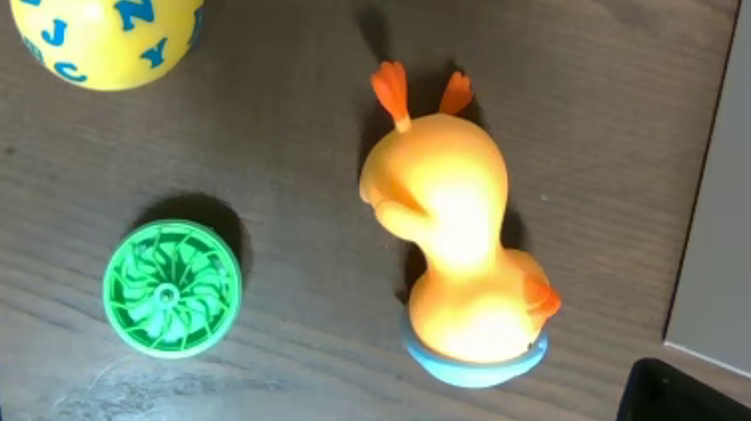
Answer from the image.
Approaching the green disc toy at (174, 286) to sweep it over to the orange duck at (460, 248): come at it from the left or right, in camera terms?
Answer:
left
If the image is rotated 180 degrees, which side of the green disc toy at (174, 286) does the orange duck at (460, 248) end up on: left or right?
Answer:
left
